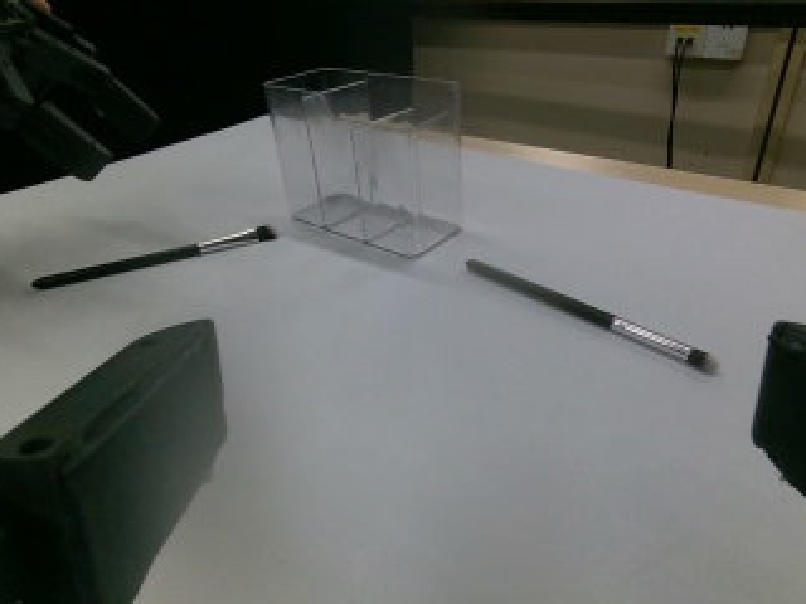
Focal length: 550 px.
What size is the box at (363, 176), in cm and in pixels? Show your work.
Real span ≈ 12.2 cm
Edge pixels: (363, 71), (363, 242)
Span in pixels = 242 − 71 = 171 px
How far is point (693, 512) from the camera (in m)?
0.191
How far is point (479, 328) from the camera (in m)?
0.291
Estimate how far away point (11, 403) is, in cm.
25.8
